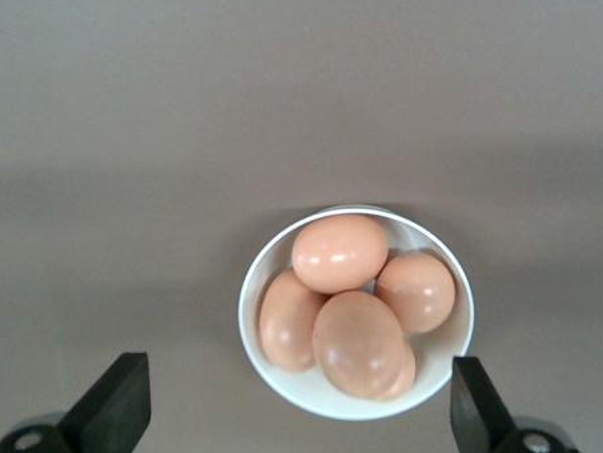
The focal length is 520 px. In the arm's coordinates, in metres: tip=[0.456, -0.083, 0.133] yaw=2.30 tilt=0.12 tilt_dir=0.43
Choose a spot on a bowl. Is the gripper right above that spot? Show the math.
Bowl: pixel (306, 389)
Going straight down, the gripper lands at: (321, 259)
Error right in the image ≈ -0.009 m
Error up in the image ≈ -0.075 m
Image right, in the arm's axes = (cos(yaw), sin(yaw)) = (cos(2.30), sin(2.30)) = (-0.666, 0.746)
Image up, in the arm's axes = (-sin(yaw), cos(yaw)) = (-0.746, -0.666)
Move = error right · image right + error up · image up = -0.009 · (-0.666, 0.746) + (-0.075) · (-0.746, -0.666) = (0.062, 0.043) m
Goal = tip + move = (0.456, -0.083) + (0.062, 0.043) = (0.518, -0.040) m
Distance to move = √(0.062² + 0.043²) = 0.075 m
Lined up (within 0.02 m)? 0.075 ≥ 0.02, so no
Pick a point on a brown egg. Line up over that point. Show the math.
Brown egg: pixel (357, 337)
Going straight down, the gripper lands at: (321, 259)
Error right in the image ≈ 0.018 m
Error up in the image ≈ -0.028 m
Image right, in the arm's axes = (cos(yaw), sin(yaw)) = (cos(2.30), sin(2.30)) = (-0.666, 0.746)
Image up, in the arm's axes = (-sin(yaw), cos(yaw)) = (-0.746, -0.666)
Move = error right · image right + error up · image up = 0.018 · (-0.666, 0.746) + (-0.028) · (-0.746, -0.666) = (0.009, 0.032) m
Goal = tip + move = (0.456, -0.083) + (0.009, 0.032) = (0.465, -0.051) m
Distance to move = √(0.009² + 0.032²) = 0.033 m
Lined up already (within 0.02 m)? 0.033 ≥ 0.02, so no
